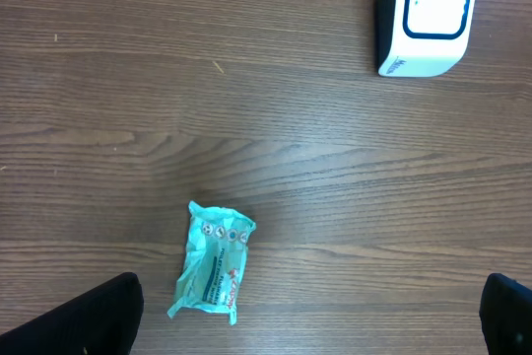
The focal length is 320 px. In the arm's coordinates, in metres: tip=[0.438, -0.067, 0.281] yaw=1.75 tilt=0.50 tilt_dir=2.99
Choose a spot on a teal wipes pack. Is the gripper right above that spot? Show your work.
Teal wipes pack: at (221, 227)
Spot straight below the gripper: (263, 211)
Gap right in the image ≈ -0.047 m
Gap up in the image ≈ -0.016 m
Image right, in the arm's axes = (cos(yaw), sin(yaw)) = (cos(1.75), sin(1.75)) = (-0.178, 0.984)
Image up, in the arm's axes = (-sin(yaw), cos(yaw)) = (-0.984, -0.178)
Move = gap right × image right + gap up × image up = -0.047 × (-0.178, 0.984) + (-0.016) × (-0.984, -0.178) = (0.024, -0.043) m
New position = tip + move = (0.438, -0.067) + (0.024, -0.043) = (0.462, -0.110) m
Length of the move = √(0.024² + (-0.043)²) = 0.049 m
Lined up (within 0.02 m)? 0.049 ≥ 0.02, so no
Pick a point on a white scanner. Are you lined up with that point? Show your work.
White scanner: at (422, 26)
Spot straight below the gripper: (263, 211)
Gap right in the image ≈ 0.162 m
Gap up in the image ≈ 0.200 m
Image right, in the arm's axes = (cos(yaw), sin(yaw)) = (cos(1.75), sin(1.75)) = (-0.178, 0.984)
Image up, in the arm's axes = (-sin(yaw), cos(yaw)) = (-0.984, -0.178)
Move = gap right × image right + gap up × image up = 0.162 × (-0.178, 0.984) + 0.200 × (-0.984, -0.178) = (-0.226, 0.124) m
New position = tip + move = (0.438, -0.067) + (-0.226, 0.124) = (0.212, 0.057) m
Length of the move = √((-0.226)² + 0.124²) = 0.258 m
Lined up (within 0.02 m)? 0.258 ≥ 0.02, so no
